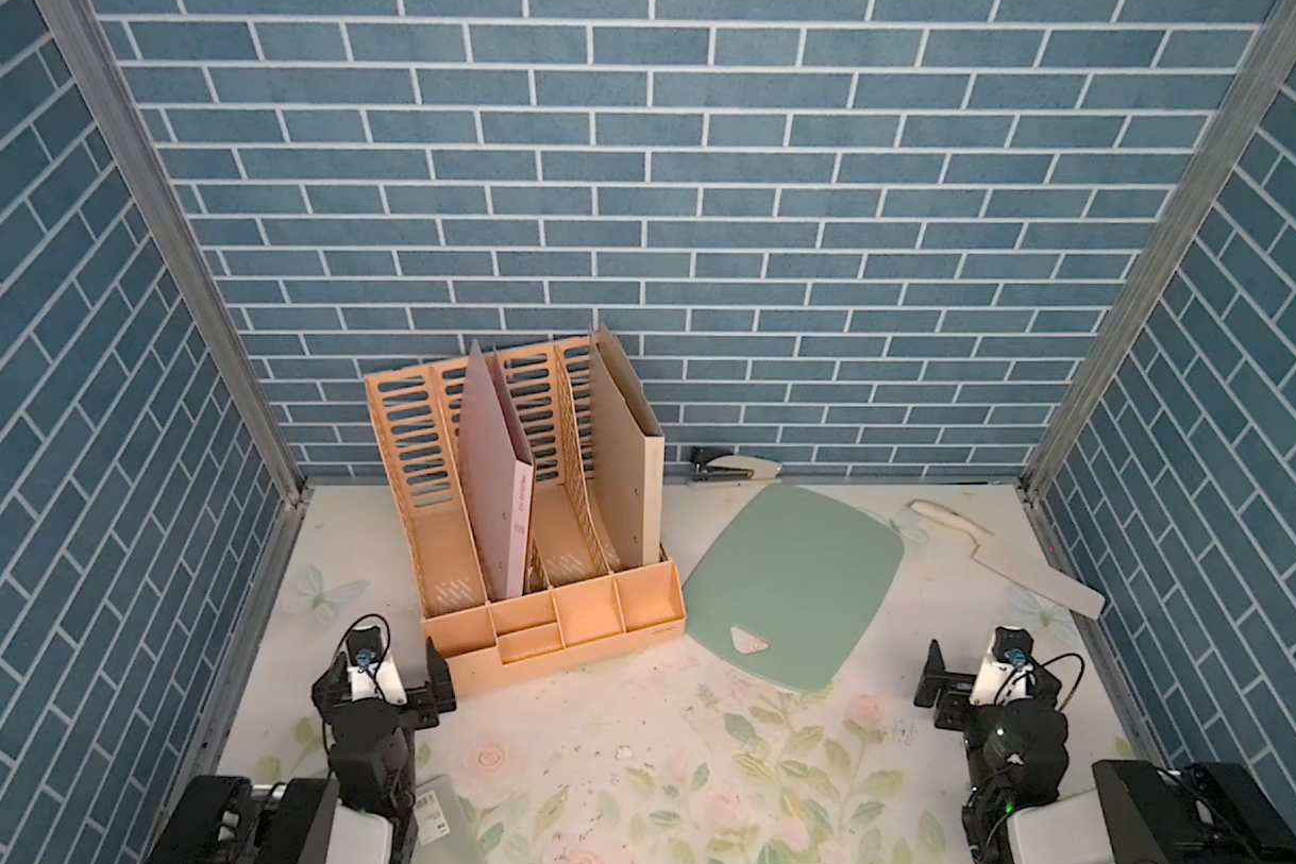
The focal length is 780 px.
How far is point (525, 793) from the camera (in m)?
0.909
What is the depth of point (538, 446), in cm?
113.0
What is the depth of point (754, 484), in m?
1.232
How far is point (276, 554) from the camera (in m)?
1.204
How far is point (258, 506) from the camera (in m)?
1.195
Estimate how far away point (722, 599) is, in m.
1.106
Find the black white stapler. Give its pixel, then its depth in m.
(706, 462), 1.223 m
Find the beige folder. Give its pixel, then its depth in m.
(628, 484), 0.974 m
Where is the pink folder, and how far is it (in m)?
(500, 517), 0.921 m
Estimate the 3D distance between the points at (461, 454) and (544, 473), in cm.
13.1
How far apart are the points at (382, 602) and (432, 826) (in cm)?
34.7
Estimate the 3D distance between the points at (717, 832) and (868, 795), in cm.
18.6
